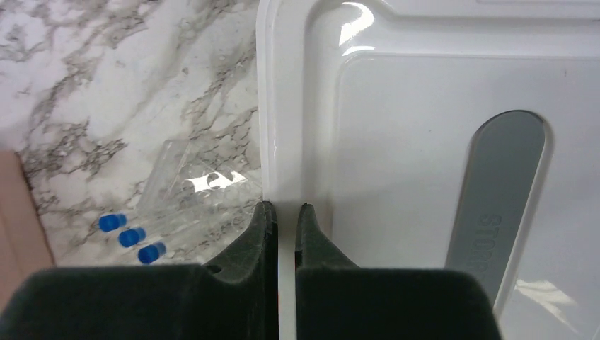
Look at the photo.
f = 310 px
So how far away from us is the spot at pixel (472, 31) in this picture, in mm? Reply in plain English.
The spot at pixel (472, 31) appears at a camera distance of 132 mm.
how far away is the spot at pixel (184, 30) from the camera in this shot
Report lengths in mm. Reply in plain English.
The spot at pixel (184, 30) is at a depth of 294 mm.
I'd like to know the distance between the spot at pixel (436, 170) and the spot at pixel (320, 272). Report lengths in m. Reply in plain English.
In the real scene, the spot at pixel (436, 170) and the spot at pixel (320, 272) are separated by 0.141 m, point to point.
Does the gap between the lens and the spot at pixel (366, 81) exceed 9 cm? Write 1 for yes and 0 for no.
1
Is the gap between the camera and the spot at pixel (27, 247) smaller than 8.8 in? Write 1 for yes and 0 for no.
0
